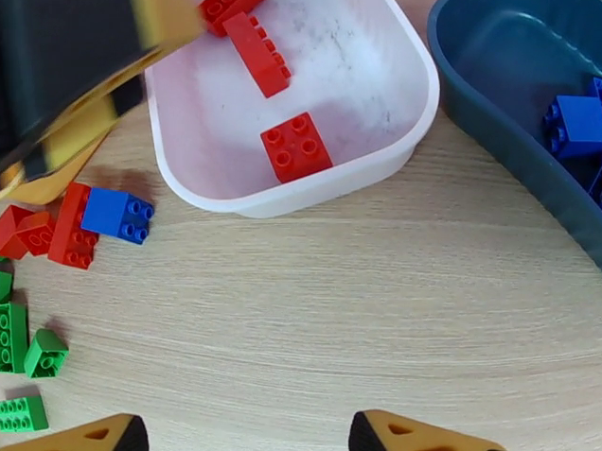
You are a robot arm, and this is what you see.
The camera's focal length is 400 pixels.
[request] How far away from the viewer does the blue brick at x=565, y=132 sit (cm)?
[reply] 16.8
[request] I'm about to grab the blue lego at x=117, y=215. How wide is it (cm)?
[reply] 3.1
